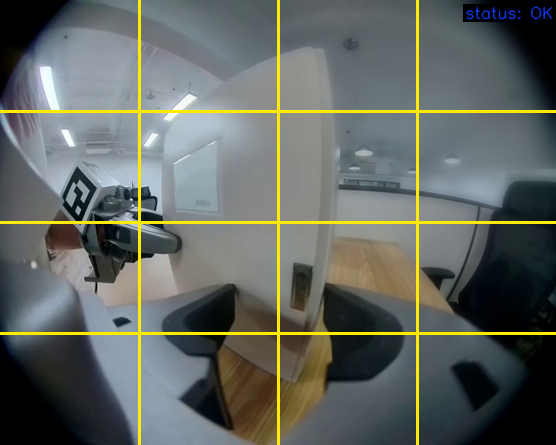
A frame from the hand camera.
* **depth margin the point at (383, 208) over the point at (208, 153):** 42.0 cm
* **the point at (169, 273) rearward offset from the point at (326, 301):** 17.5 cm
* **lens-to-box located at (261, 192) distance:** 7.5 cm
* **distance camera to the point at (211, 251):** 10.2 cm
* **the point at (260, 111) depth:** 6.7 cm
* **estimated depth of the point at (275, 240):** 7.6 cm
